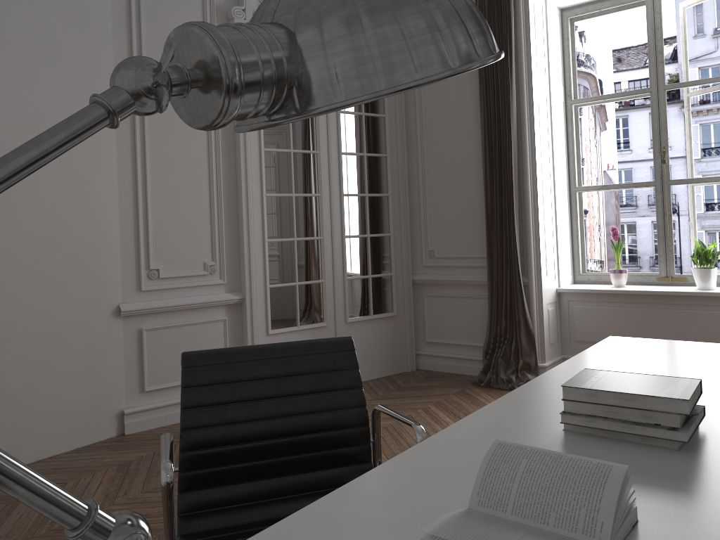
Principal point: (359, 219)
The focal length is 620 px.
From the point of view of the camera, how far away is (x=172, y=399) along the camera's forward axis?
162 inches

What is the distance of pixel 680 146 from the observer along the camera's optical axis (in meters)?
7.32

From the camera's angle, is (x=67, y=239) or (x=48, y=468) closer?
(x=48, y=468)

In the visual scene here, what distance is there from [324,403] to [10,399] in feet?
8.37

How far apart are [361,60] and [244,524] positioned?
4.71 feet

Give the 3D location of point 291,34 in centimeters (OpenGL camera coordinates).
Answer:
(-5, 13, -42)

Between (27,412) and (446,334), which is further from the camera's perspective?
(446,334)

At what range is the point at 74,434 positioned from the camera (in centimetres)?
367

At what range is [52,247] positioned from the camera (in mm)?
3613

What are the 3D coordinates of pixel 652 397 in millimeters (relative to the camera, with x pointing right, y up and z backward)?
(609, -370, -1292)

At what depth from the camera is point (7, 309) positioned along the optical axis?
134 inches

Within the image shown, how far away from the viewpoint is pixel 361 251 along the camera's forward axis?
16.5ft

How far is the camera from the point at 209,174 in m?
4.34

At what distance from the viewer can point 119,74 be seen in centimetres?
35

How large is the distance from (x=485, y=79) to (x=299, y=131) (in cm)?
152

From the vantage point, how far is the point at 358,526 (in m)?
0.99

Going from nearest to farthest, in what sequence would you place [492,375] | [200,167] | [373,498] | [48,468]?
[373,498]
[48,468]
[200,167]
[492,375]

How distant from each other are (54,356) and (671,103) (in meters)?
6.98

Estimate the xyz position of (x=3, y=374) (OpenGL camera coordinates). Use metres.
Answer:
(-1.93, -0.84, -3.37)

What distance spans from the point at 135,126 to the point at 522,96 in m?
2.81

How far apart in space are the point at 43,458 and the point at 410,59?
12.8 feet

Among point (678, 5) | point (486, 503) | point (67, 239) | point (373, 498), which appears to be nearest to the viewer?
point (486, 503)

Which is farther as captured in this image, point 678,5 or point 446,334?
point 678,5
